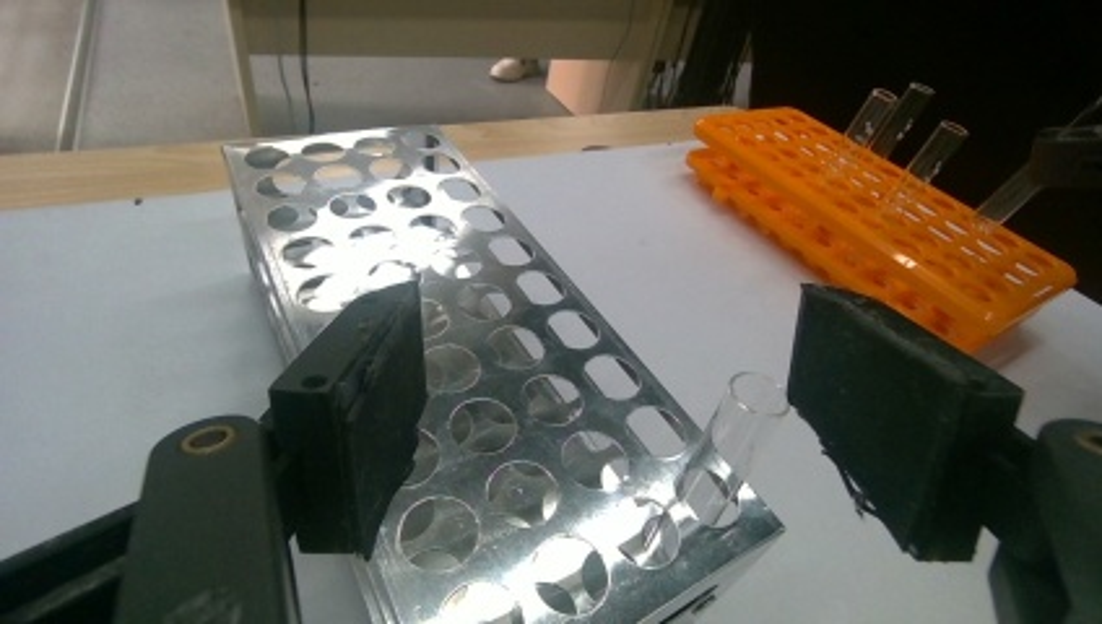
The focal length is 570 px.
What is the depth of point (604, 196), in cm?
41.6
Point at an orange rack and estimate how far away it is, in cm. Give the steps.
Pixel: (892, 240)
Opposite edges: (697, 130), (1025, 315)
Span in the image = √((1025 - 697)² + (315 - 130)²) = 377 px
True span ≈ 23.7 cm
Depth = focal length · true span / span in the image = 570 · 23.7 / 377 = 35.8 cm
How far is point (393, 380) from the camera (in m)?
0.082
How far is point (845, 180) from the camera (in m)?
0.393
